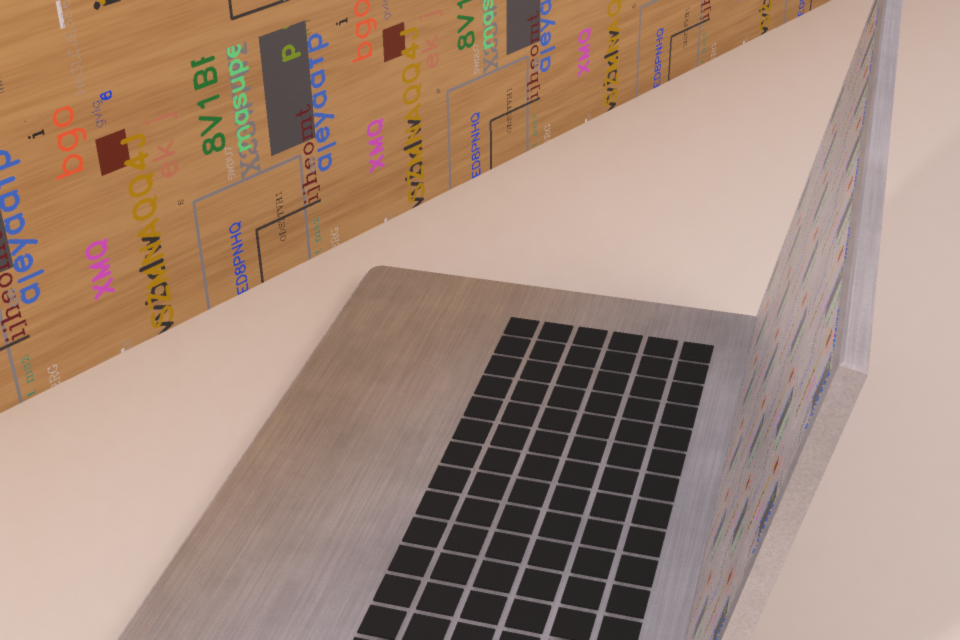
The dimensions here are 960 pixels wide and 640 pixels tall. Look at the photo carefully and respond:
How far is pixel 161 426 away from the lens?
0.71 m

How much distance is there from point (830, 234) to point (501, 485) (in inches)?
8.39

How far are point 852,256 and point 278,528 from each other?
1.009 ft

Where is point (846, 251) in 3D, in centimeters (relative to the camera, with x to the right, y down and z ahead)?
(11.5, -2.2, 44.0)

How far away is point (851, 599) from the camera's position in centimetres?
59.9

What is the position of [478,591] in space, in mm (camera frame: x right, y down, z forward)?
(-1, 114, 588)

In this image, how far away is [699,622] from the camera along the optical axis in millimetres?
521

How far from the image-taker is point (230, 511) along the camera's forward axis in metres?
0.64

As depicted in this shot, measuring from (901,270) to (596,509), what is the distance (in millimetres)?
299

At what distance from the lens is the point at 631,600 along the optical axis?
0.58m

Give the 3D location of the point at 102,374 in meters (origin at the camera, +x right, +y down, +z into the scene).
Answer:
(-0.202, 0.029, 0.748)

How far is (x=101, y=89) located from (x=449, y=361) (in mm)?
222

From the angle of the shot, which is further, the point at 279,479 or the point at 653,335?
the point at 653,335

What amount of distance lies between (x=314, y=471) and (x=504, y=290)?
184mm

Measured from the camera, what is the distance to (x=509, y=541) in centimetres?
61.4

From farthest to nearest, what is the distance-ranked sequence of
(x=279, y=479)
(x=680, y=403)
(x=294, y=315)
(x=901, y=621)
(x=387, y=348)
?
1. (x=294, y=315)
2. (x=387, y=348)
3. (x=680, y=403)
4. (x=279, y=479)
5. (x=901, y=621)

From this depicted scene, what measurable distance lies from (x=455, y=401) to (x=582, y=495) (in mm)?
95

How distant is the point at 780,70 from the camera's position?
107.7cm

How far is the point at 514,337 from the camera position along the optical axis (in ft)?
2.46

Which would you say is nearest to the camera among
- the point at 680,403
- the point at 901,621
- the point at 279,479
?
the point at 901,621

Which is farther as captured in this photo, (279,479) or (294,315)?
(294,315)

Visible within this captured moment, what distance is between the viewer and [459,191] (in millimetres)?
918
